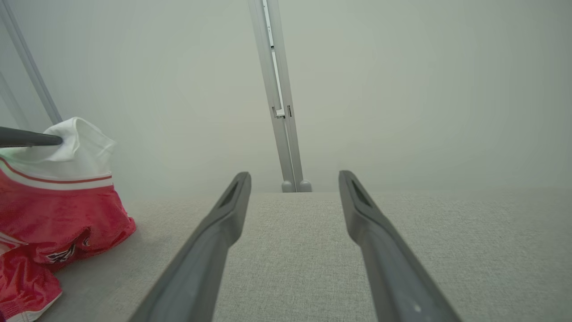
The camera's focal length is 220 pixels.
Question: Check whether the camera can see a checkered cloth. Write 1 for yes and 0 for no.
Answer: 0

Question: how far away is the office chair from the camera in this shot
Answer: Not visible.

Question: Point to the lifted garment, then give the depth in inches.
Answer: (58, 196), 10.7in

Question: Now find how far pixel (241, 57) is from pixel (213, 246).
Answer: Around 27.2in.

